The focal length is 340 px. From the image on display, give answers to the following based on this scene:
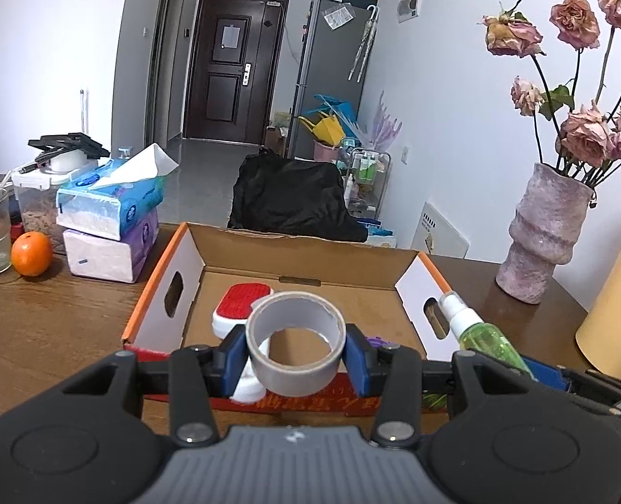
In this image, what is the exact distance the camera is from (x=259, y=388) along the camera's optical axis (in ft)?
0.63

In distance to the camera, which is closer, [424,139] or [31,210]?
[31,210]

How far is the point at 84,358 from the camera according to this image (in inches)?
10.94

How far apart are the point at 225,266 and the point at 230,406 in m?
0.22

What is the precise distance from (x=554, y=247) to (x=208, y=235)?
0.54 metres

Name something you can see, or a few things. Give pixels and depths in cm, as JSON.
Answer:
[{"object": "open cardboard box", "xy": [299, 259], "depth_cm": 46.2}, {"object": "red-and-white lint brush", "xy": [240, 305], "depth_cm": 32.1}]

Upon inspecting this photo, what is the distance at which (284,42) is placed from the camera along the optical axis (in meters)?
3.87

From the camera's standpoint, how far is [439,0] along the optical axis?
1.37 metres

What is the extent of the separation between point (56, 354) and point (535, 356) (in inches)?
23.90

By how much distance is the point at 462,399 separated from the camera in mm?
76

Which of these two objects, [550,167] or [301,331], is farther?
[550,167]

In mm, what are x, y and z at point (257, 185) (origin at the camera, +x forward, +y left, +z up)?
(1471, 231, 291)

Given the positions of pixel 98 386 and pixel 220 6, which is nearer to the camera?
pixel 98 386

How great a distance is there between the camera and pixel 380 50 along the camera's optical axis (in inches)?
91.19

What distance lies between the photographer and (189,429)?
60 mm

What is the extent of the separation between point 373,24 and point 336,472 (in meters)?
3.12

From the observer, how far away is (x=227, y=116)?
14.035 feet

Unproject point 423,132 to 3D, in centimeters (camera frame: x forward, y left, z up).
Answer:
(161.2, -57.8, 60.4)
